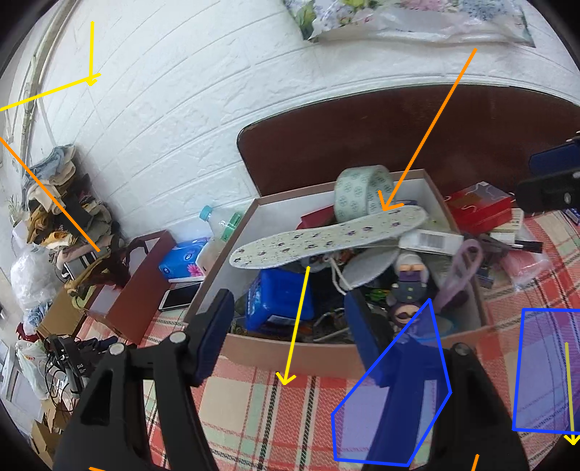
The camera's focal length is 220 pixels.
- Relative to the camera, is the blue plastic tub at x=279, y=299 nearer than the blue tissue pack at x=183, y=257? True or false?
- True.
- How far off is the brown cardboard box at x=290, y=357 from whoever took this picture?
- It's roughly 177 millimeters from the lens.
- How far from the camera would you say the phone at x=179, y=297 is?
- It's roughly 414 millimeters from the lens.
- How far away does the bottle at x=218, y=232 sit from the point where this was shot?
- Close to 397 millimeters.
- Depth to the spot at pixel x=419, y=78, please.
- The depth is 215 millimeters.
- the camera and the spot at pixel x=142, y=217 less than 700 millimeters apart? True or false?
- True.
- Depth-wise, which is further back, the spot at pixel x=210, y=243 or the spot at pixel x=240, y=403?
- I think the spot at pixel x=210, y=243.
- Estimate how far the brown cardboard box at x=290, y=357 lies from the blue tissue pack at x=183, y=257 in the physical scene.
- Approximately 340 millimeters.
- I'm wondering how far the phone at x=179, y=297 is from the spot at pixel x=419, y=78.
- It's about 581 millimeters.
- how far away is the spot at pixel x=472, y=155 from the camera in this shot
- 242 millimeters or so.
